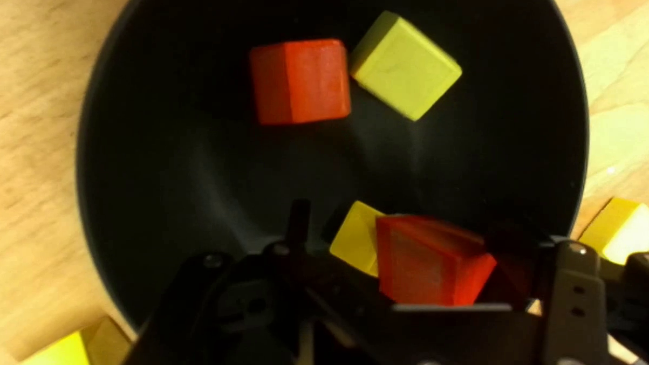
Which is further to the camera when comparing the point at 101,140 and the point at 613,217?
the point at 613,217

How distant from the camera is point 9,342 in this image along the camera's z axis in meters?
0.17

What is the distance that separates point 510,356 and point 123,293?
0.347ft

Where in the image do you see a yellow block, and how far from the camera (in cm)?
(411, 71), 14.9 cm

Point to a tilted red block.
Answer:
(416, 259)

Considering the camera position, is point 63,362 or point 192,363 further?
point 63,362

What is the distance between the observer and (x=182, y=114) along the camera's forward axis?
153 millimetres

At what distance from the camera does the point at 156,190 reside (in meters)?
0.15

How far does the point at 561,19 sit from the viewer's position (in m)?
0.13

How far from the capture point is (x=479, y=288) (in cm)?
16.2

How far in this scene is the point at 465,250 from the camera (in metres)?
0.16

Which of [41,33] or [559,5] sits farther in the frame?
[559,5]

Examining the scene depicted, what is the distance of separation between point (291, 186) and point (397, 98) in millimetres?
64

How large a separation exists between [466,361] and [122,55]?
0.11 metres

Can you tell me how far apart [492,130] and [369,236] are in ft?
0.24

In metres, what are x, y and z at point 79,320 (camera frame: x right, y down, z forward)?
(-0.108, 0.061, 0.177)

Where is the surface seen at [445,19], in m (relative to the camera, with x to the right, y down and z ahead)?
(0.048, -0.065, 0.156)

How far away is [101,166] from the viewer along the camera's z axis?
115 mm

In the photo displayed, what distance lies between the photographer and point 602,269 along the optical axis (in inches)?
4.52
